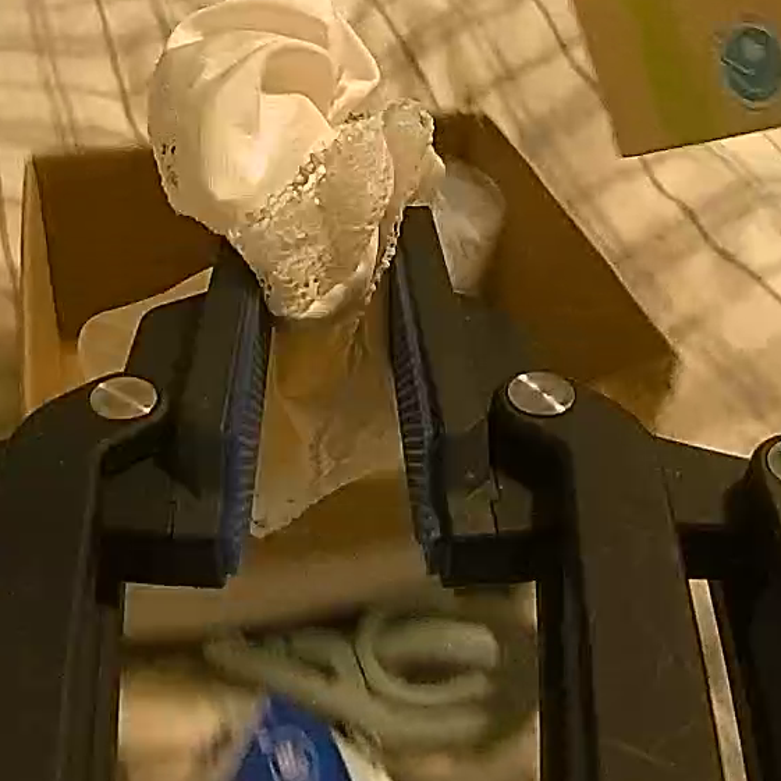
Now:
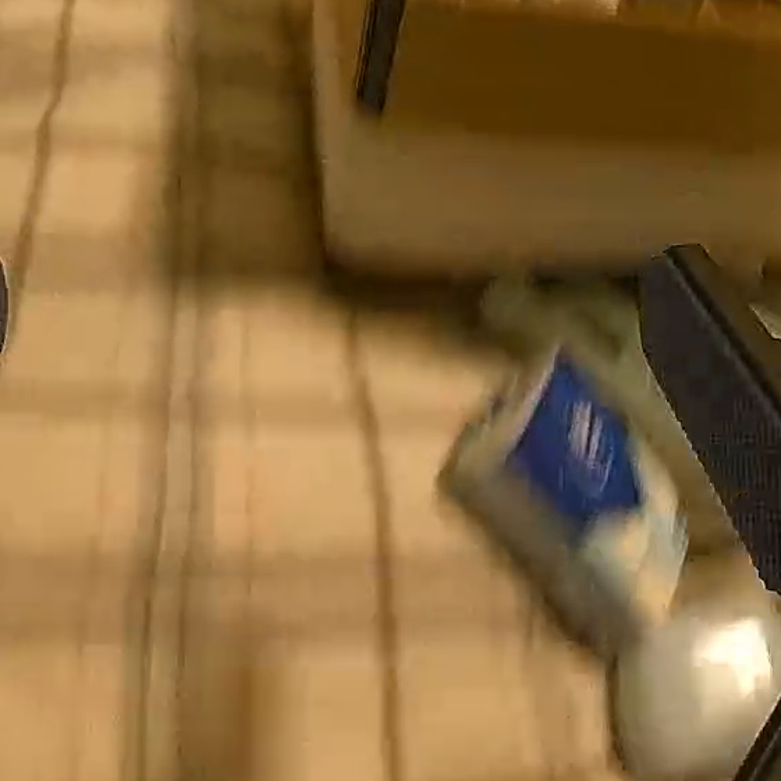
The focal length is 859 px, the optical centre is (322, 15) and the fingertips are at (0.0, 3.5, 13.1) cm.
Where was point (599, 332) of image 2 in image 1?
[313, 665]
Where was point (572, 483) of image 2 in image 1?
out of view
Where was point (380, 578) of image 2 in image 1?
out of view
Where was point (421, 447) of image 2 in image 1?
[160, 776]
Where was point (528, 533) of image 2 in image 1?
out of view
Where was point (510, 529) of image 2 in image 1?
out of view
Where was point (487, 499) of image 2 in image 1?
out of view
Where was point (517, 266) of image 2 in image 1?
[229, 627]
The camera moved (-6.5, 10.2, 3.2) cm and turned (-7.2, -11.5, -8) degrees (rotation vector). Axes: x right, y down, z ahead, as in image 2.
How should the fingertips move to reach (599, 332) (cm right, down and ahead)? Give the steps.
Match in image 1: (313, 665)
Lens distortion: too large to triangulate
Depth by eye ~ 23.5 cm
Right of the camera ~ 8.3 cm
Down from the camera ~ 9.5 cm
From the fingertips = (right, down, depth) - fingertips = (8.3, 9.5, 23.5) - (0.0, 3.5, 13.1) = (8.3, 6.0, 10.4) cm
Is that point where the fingertips would close? no
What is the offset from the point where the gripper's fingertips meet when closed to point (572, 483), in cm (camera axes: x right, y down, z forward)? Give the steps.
Match in image 1: out of view, so can't triangulate
Depth by eye ~ 17.7 cm
Right of the camera ~ 6.0 cm
Down from the camera ~ 11.2 cm
From the fingertips = (right, down, depth) - fingertips = (6.0, 11.2, 17.7) - (0.0, 3.5, 13.1) = (6.0, 7.7, 4.6) cm
Is that point where the fingertips would close? no
